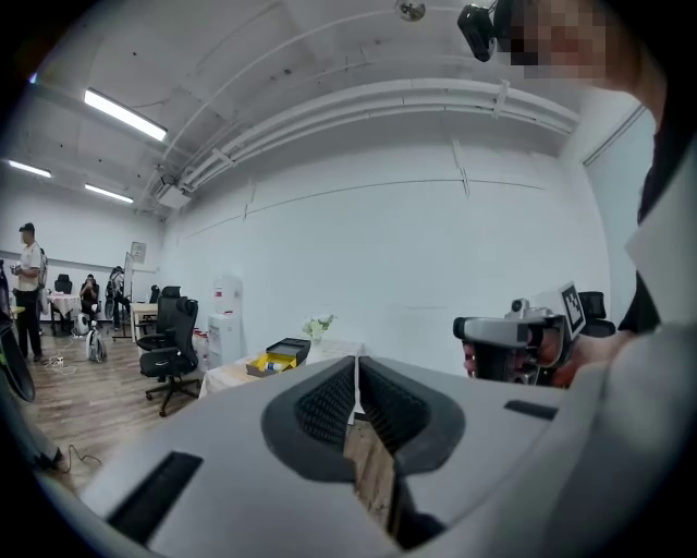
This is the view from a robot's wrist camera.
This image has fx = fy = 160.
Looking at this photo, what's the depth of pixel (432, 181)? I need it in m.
Roughly 1.25 m

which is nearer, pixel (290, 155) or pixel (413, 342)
Pixel (413, 342)

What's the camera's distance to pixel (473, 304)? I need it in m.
Roughly 1.09 m

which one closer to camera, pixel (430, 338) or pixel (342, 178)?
Pixel (430, 338)

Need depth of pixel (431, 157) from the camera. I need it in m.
Roughly 1.27 m

